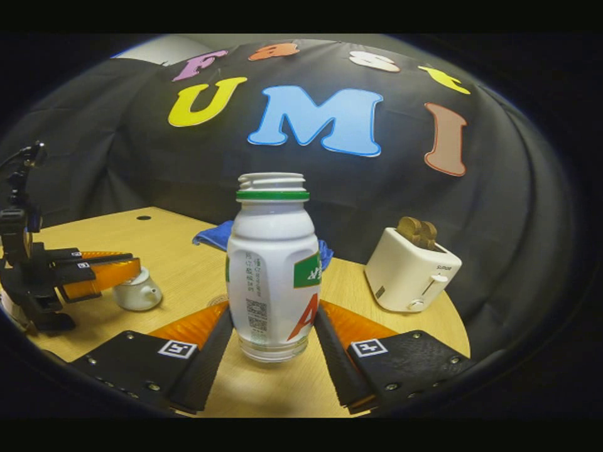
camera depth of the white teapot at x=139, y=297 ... 17.6 cm
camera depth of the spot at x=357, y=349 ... 7.2 cm
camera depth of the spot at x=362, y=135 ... 47.4 cm
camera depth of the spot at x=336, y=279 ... 41.5 cm
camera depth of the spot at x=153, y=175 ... 66.9 cm
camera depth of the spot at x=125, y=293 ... 16.4 cm
